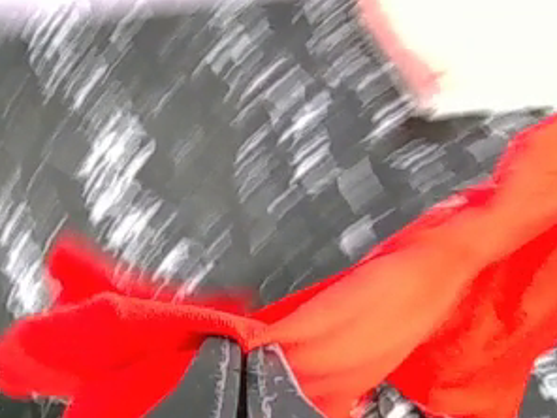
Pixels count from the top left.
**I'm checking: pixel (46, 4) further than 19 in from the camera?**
Yes.

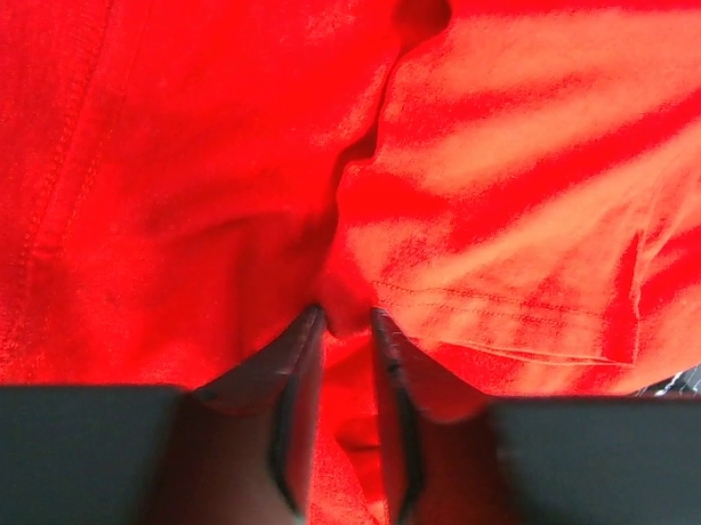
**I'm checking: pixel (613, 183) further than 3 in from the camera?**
Yes.

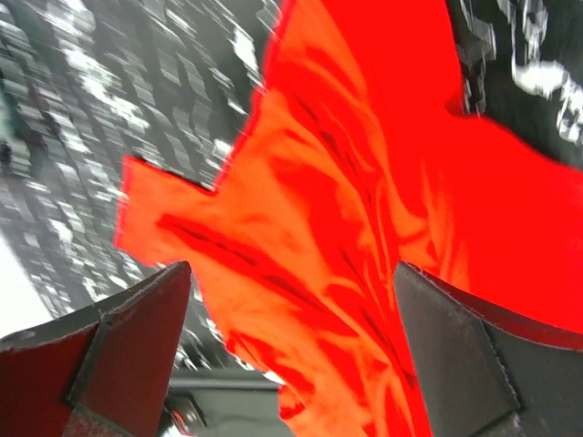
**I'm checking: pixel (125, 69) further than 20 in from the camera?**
No.

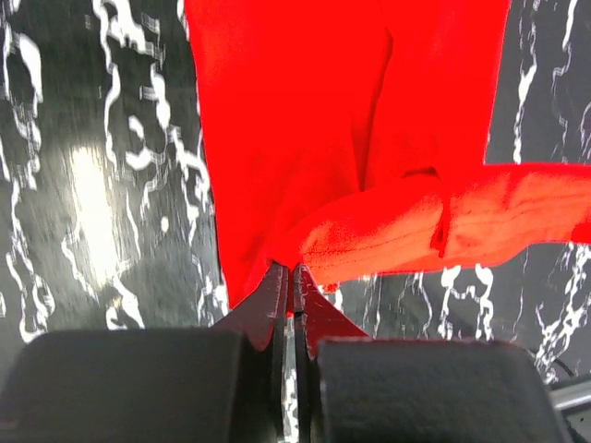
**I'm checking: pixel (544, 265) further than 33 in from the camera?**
No.

